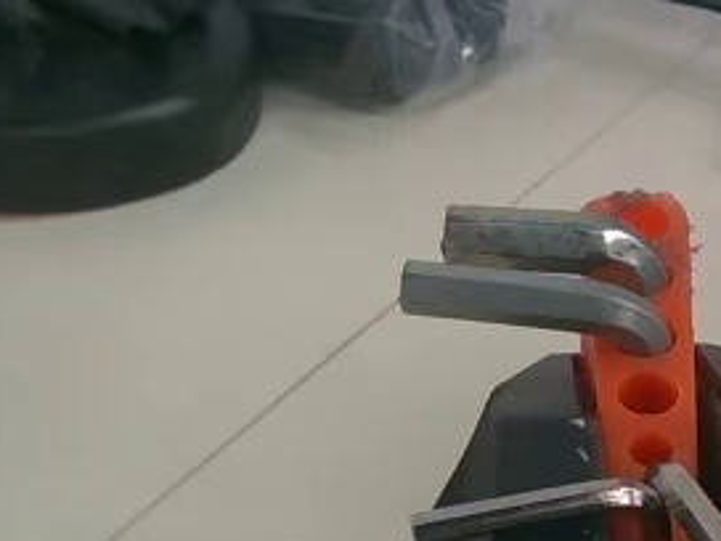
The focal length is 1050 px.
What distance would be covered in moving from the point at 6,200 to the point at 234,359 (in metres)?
0.140

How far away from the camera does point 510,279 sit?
77mm

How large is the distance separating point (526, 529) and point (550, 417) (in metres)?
0.012

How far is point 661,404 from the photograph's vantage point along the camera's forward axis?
0.077 meters

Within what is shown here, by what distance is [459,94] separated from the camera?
586 mm

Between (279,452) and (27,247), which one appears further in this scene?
(27,247)

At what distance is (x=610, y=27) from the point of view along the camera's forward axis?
67.8 centimetres

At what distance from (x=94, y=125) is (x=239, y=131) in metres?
0.079

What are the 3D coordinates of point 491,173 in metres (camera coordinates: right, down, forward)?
(0.065, -0.047, 0.511)

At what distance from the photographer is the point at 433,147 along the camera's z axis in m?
0.531

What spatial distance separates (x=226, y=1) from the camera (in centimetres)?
53.9

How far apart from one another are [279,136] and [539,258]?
0.466 meters

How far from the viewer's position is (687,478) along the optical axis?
7.0cm

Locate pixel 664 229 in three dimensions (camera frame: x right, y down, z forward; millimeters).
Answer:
(25, -3, 83)

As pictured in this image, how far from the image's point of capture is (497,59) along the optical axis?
1.966 ft

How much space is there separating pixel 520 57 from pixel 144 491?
38.8 cm

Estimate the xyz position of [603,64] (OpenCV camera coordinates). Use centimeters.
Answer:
(14.7, -12.5, 62.5)

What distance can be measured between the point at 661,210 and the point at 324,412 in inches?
11.17

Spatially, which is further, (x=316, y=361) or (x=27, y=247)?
(x=27, y=247)

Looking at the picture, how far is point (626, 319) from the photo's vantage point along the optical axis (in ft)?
0.247
